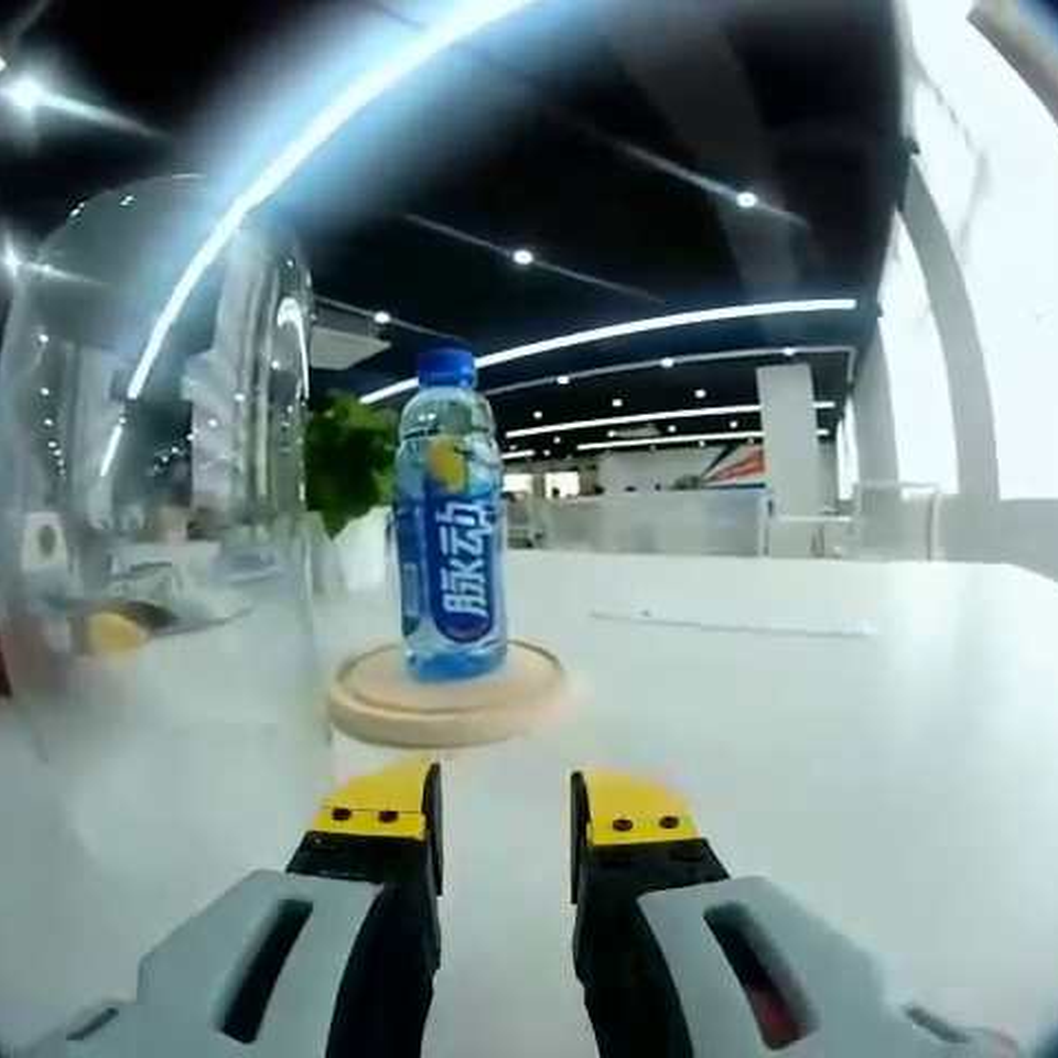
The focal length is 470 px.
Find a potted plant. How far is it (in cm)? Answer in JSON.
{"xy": [349, 439], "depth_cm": 63.0}
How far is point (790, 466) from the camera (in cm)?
415.9
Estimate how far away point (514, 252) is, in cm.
292.9
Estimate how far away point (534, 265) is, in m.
3.09
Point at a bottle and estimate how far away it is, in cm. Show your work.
Location: (448, 457)
Edge pixels: (395, 516), (498, 513)
Span in the image = √((498 − 395)² + (516 − 513)²) = 103 px
Real span ≈ 6.4 cm
Depth = focal length × real span ÷ span in the image = 470 × 6.4 ÷ 103 = 29.2 cm
